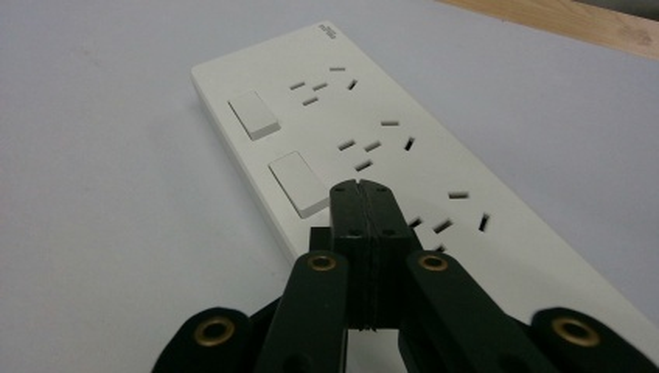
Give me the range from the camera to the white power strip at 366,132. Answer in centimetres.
approx. 14.7cm

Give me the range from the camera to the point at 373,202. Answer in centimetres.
approx. 9.0cm

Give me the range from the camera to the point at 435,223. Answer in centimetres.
approx. 12.2cm

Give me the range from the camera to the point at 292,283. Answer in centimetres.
approx. 6.5cm

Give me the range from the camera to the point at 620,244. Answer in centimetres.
approx. 14.4cm

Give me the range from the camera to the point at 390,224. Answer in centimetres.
approx. 8.2cm

